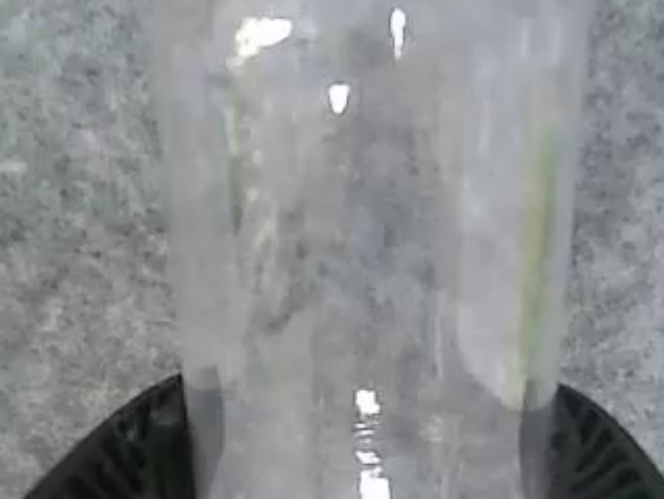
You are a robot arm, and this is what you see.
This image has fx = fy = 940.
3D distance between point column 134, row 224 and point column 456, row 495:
6.4 centimetres.
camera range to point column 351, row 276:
12.5 centimetres.
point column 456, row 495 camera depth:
13.2 centimetres.
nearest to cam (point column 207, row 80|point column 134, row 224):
Point column 207, row 80.
